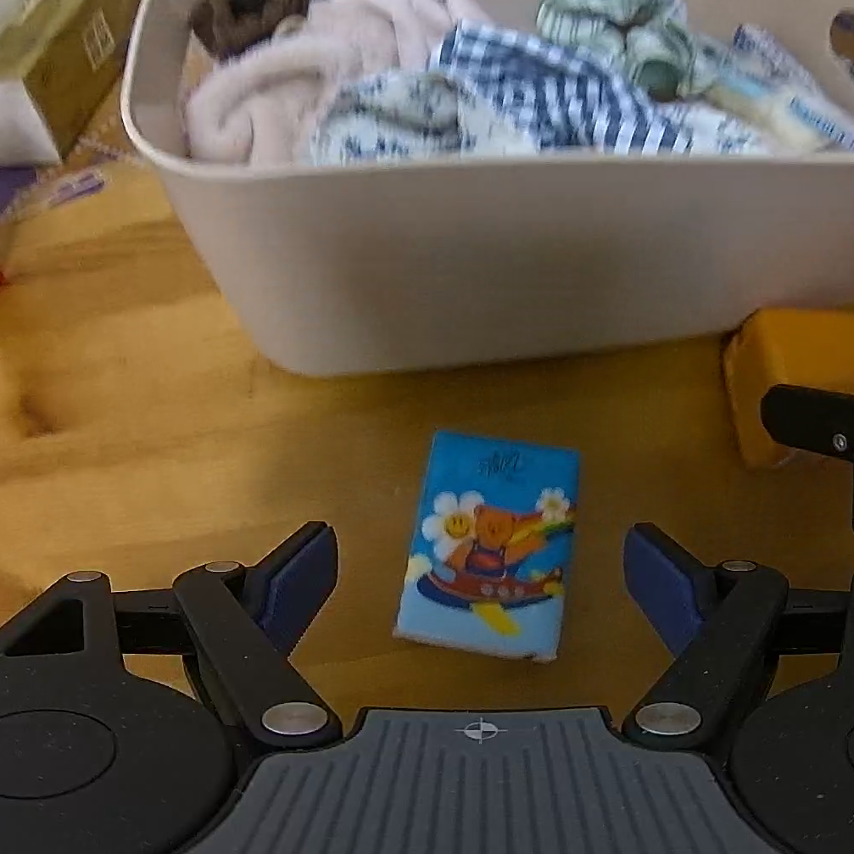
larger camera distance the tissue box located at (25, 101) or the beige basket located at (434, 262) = the tissue box
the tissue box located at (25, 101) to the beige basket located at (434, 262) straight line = 0.246 m
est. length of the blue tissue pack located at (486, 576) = 0.067 m
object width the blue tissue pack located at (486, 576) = 0.048 m
